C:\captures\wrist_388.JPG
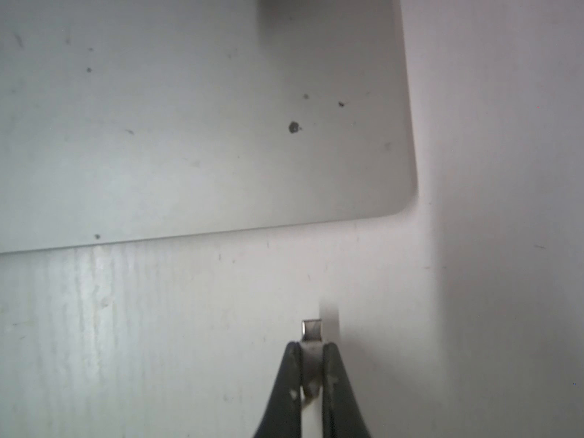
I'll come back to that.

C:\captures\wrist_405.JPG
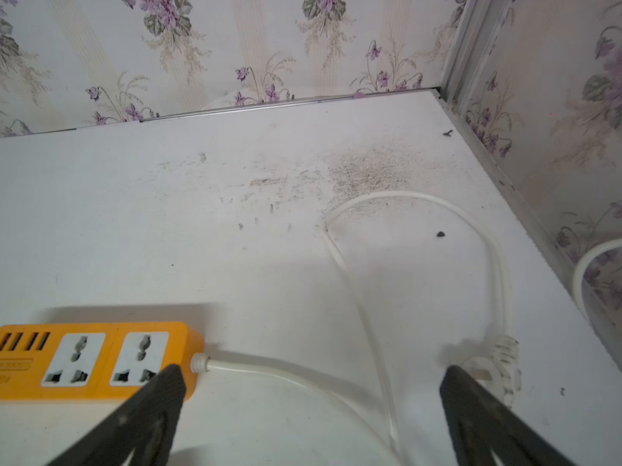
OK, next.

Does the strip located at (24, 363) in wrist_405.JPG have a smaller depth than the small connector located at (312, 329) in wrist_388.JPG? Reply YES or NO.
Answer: NO
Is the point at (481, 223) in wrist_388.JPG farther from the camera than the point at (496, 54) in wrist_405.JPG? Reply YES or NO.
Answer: NO
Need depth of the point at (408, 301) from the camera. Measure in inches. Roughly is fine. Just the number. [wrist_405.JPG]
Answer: 9
